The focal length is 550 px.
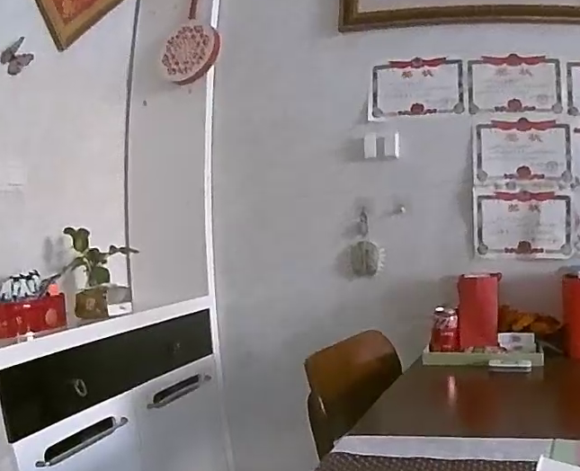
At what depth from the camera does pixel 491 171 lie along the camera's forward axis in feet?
4.962

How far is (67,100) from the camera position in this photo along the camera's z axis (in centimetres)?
169.2

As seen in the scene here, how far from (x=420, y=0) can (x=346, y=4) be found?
0.232m

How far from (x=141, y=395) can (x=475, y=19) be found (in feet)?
4.722

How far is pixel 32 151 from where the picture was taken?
1.550 metres

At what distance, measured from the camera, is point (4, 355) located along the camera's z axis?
1027 mm

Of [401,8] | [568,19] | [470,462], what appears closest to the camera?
[470,462]

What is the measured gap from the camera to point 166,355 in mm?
1572

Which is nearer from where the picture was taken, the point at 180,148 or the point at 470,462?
the point at 470,462

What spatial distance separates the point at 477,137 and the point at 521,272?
1.362ft

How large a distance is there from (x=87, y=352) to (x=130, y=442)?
0.938 feet

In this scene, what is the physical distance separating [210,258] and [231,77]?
24.05 inches

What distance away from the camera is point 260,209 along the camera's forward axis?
1791 mm

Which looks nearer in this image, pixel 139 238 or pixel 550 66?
pixel 550 66

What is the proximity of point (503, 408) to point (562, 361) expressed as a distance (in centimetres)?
41.3

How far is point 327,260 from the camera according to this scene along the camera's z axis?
1698mm

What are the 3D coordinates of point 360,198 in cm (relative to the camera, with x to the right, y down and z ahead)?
(20.7, -11.3, 166.1)

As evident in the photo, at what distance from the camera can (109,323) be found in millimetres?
1354

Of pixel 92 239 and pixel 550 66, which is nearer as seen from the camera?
pixel 550 66

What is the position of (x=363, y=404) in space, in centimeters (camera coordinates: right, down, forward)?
(15.4, 36.2, 114.1)

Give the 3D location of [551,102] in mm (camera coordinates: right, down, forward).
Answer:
(722, -414, 1448)

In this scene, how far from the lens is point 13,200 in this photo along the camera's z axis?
1.478m

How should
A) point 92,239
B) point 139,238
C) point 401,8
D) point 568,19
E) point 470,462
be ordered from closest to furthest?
point 470,462, point 568,19, point 401,8, point 92,239, point 139,238
